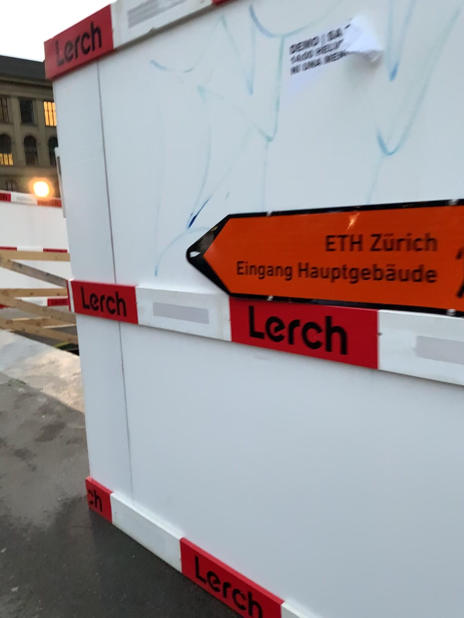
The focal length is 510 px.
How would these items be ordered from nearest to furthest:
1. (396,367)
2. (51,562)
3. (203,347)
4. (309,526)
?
(396,367)
(309,526)
(203,347)
(51,562)

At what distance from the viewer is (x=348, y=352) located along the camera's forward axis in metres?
1.30

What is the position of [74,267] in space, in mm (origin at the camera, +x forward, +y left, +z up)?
(2223, 677, 149)

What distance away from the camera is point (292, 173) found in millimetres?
1352

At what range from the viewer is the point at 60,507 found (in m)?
2.49

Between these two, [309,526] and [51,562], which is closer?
[309,526]

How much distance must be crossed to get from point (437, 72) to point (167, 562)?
1.94 meters

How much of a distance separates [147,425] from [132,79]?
130cm

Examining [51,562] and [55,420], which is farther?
[55,420]

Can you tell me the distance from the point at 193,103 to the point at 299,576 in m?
1.51

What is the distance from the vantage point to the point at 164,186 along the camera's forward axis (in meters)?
1.75

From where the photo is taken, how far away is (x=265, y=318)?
147 cm

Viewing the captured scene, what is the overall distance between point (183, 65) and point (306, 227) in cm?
70

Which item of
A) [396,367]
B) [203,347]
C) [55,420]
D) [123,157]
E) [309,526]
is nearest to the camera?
[396,367]

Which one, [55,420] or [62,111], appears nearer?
[62,111]

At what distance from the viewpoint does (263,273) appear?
1.44 metres

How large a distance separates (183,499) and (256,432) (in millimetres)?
555

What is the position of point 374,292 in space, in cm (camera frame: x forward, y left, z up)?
(122, -34, 2)

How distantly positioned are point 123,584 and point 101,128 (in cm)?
172

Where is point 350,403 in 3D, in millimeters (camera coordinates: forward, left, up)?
(1323, -308, -261)

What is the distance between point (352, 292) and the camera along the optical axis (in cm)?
126

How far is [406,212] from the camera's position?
1.14m

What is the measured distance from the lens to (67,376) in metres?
4.28
